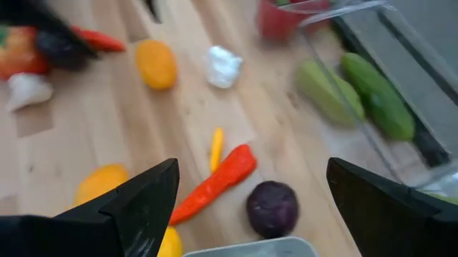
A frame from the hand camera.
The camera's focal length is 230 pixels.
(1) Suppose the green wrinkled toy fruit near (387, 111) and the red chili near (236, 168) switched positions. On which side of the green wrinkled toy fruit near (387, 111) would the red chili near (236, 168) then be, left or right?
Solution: Right.
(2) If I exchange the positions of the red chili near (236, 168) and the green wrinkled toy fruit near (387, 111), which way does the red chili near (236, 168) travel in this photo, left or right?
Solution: Right.
